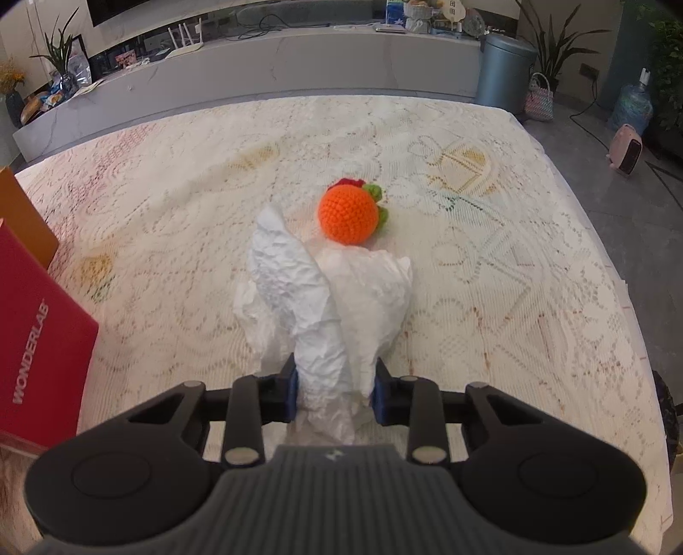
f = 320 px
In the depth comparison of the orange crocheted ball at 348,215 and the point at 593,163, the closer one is the orange crocheted ball at 348,215.
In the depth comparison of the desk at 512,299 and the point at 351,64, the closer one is the desk at 512,299.
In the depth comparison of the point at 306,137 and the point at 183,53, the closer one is the point at 306,137.
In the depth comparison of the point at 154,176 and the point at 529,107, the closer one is the point at 154,176.
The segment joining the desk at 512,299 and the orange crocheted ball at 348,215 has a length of 127 mm.
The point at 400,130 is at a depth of 322 mm.
